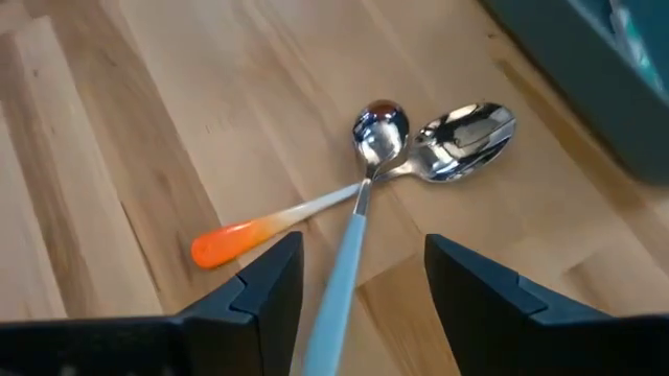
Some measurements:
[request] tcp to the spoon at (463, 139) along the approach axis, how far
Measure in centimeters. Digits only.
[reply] 6.6
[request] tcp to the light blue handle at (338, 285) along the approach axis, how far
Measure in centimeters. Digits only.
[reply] 3.9
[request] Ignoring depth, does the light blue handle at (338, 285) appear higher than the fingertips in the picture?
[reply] no
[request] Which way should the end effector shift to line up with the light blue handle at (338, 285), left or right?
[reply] left
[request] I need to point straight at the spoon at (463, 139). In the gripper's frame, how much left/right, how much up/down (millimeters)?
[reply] right 48; up 20
